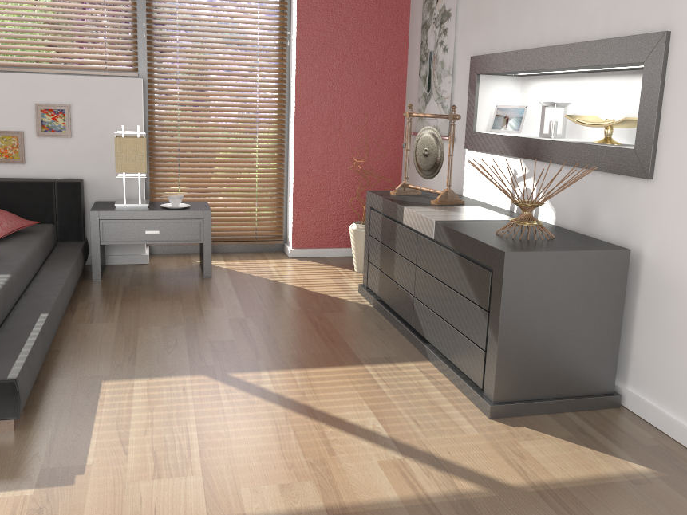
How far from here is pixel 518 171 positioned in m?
3.47

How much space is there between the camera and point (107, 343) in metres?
3.17

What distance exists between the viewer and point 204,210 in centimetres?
431

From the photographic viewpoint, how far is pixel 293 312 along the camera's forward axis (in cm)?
374

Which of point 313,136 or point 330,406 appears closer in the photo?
point 330,406

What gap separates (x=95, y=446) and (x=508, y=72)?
2602 mm

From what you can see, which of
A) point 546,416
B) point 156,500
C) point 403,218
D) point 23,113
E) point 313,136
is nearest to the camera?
point 156,500

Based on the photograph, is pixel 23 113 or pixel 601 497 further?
pixel 23 113

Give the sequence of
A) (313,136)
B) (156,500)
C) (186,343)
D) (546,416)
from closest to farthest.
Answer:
(156,500) < (546,416) < (186,343) < (313,136)

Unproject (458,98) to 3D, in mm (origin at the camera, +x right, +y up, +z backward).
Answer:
(674, 934, -4136)

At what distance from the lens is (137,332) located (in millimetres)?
3325

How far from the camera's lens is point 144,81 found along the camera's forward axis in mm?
4748

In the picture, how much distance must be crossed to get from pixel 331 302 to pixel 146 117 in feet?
6.40

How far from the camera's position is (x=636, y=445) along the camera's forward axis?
7.80 feet

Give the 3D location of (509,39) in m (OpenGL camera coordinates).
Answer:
(0.83, 1.09, -3.52)

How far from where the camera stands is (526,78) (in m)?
3.86

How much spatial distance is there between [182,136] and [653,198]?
10.9 feet

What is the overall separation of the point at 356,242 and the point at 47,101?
82.9 inches

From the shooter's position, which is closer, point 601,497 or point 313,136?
point 601,497

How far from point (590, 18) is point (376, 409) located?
1.79 m

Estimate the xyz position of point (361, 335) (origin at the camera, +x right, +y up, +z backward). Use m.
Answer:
(0.09, -0.37, -3.40)

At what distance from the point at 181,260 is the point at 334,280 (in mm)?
1129

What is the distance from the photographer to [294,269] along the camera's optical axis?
470 centimetres
